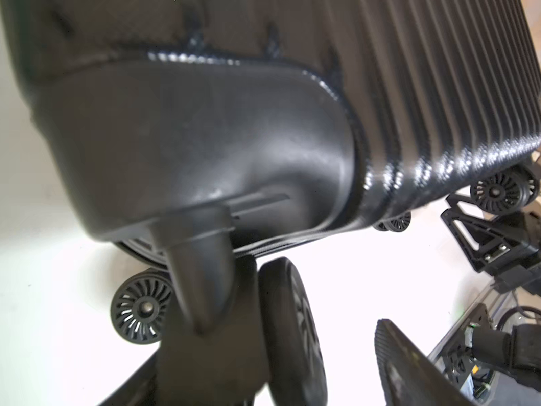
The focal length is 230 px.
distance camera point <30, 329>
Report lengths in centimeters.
18.7 cm.
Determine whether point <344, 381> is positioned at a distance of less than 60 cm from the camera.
Yes.
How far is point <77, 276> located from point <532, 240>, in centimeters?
46.1 cm.
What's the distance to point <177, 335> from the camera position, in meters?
0.063 m.
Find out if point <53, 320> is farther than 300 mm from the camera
No.
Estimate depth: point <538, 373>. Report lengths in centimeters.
31.4 cm.
